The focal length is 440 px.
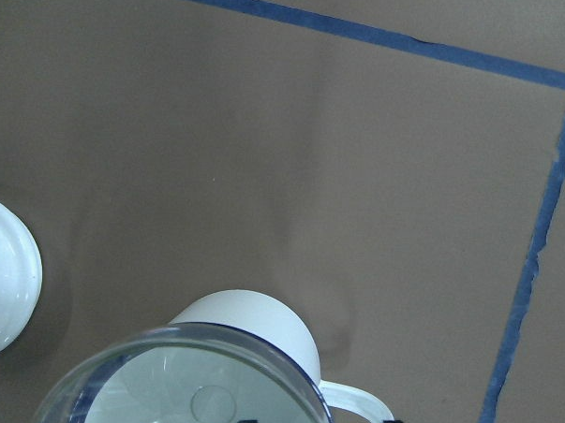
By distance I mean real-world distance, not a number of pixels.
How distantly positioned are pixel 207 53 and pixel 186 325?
167mm

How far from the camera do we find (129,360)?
175mm

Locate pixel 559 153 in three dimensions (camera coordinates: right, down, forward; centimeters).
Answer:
(16.2, -3.4, 25.2)

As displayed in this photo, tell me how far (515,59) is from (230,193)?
0.185 metres

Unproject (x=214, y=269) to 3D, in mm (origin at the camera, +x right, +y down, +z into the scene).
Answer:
(-42, 36, 267)

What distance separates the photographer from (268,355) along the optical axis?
168 mm

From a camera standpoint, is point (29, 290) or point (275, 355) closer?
point (275, 355)

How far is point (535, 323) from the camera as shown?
255 mm

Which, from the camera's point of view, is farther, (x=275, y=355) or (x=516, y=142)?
(x=516, y=142)

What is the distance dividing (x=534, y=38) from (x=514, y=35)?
12mm

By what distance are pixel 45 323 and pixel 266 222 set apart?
0.154m

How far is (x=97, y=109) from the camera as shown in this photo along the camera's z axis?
0.883 feet

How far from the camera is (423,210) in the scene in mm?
258

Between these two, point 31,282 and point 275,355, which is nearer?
point 275,355

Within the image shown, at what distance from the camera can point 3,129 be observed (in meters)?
0.274

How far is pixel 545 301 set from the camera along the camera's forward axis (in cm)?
25.5

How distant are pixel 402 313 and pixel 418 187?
2.98 inches

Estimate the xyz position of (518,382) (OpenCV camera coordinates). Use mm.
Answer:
(141, 102, 257)

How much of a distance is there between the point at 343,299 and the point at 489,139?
128 mm

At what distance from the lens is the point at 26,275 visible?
26.9 cm

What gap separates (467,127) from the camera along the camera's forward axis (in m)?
0.254
